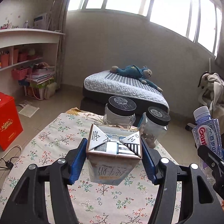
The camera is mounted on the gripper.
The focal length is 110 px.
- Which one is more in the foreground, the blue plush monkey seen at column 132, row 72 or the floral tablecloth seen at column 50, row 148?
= floral tablecloth
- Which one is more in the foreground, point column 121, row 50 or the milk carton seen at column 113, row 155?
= milk carton seen at column 113, row 155
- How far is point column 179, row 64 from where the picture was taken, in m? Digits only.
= 0.971
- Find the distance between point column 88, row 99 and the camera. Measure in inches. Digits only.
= 27.9
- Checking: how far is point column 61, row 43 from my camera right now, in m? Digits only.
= 0.946
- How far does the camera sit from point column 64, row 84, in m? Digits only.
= 1.266
